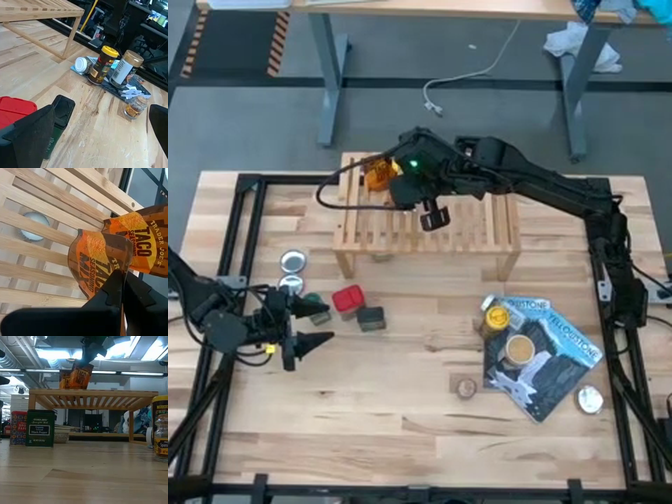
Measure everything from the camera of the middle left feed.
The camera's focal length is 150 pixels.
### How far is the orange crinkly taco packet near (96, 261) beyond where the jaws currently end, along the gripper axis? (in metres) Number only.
0.026

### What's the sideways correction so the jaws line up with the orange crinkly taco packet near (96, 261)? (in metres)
left by 0.017

